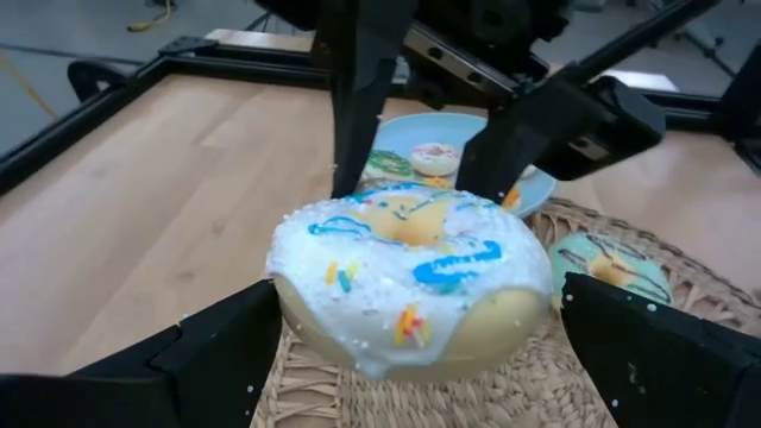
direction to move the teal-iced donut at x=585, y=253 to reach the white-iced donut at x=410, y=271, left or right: left
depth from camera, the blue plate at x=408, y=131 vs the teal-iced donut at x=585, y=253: farther
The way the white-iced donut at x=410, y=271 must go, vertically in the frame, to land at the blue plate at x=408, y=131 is up.
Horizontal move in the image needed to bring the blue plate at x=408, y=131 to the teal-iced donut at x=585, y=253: right.
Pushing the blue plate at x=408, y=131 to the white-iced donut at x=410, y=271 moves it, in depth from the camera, closer
